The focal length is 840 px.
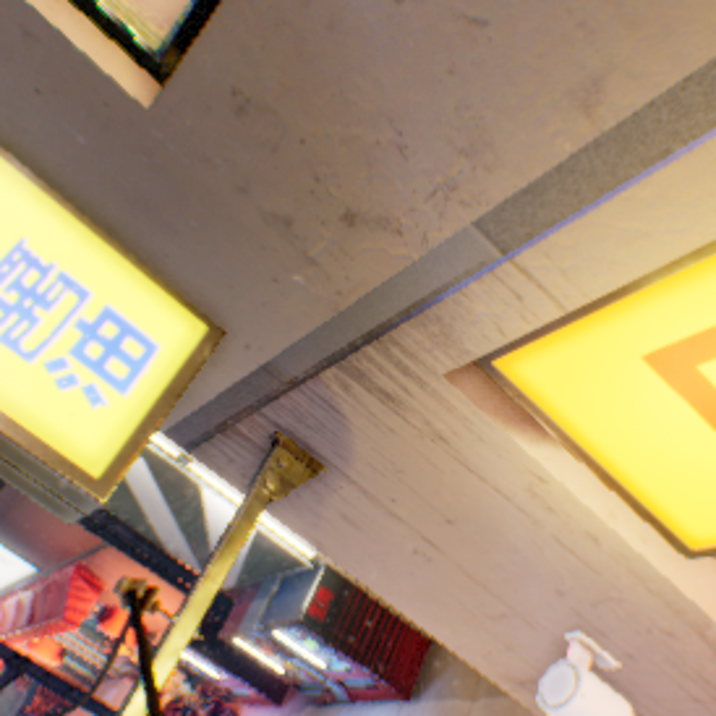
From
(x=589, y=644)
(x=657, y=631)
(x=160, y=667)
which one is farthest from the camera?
(x=589, y=644)

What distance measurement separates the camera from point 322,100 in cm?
247

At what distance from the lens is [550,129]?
2.23 metres

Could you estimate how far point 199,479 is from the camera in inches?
416

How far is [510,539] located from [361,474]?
0.75 metres

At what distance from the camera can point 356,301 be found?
304 centimetres

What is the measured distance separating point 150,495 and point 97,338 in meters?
8.70

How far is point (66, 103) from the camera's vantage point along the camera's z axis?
2.92m

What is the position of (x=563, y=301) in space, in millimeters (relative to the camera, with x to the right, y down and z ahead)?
(656, -173, 2635)

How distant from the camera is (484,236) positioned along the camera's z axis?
2.58 m

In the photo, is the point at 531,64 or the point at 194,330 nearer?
the point at 531,64

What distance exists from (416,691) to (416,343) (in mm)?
9499

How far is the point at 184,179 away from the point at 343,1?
38.2 inches

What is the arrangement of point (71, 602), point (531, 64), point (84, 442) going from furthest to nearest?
point (71, 602)
point (84, 442)
point (531, 64)

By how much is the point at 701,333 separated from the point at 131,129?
2.00 metres

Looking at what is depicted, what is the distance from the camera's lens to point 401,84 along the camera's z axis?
7.62ft

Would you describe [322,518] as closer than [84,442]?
No

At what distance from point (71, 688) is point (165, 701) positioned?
385 centimetres

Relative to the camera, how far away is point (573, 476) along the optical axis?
3373mm

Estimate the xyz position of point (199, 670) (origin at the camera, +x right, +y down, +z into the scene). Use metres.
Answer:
(-2.72, 5.46, 14.46)

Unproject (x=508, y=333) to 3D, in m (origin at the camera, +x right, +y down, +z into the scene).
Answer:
(0.52, -0.08, 2.84)

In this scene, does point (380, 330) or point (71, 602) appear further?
point (71, 602)

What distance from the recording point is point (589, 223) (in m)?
2.39
